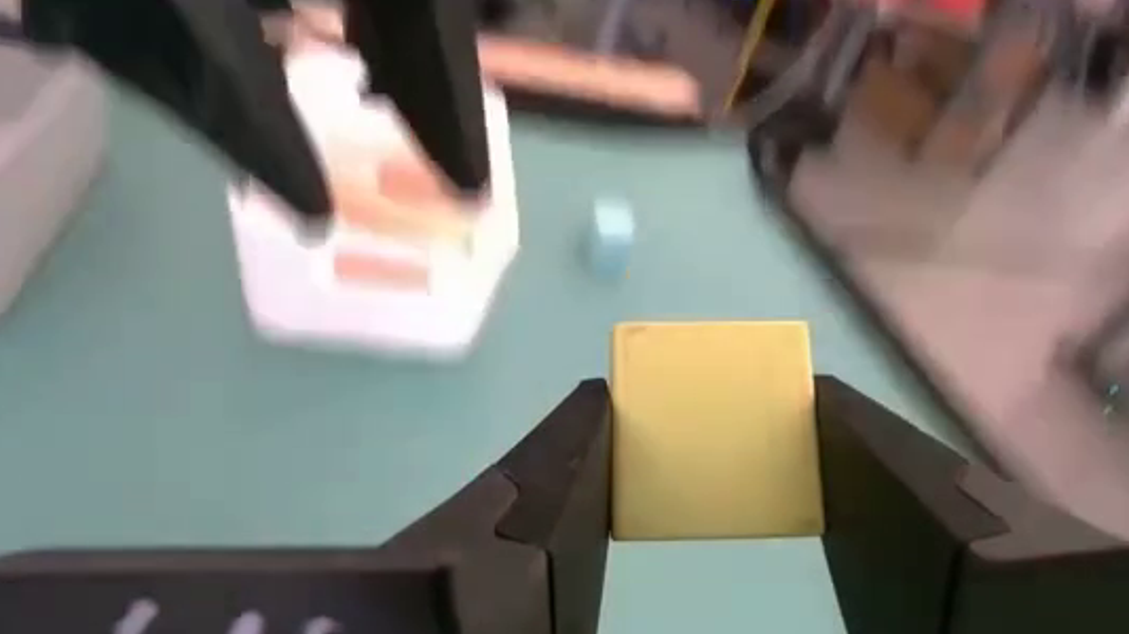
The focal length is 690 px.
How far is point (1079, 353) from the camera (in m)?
2.35
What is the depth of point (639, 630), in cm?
30.9
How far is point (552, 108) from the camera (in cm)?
65.1
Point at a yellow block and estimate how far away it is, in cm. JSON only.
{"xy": [711, 379], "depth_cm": 9.6}
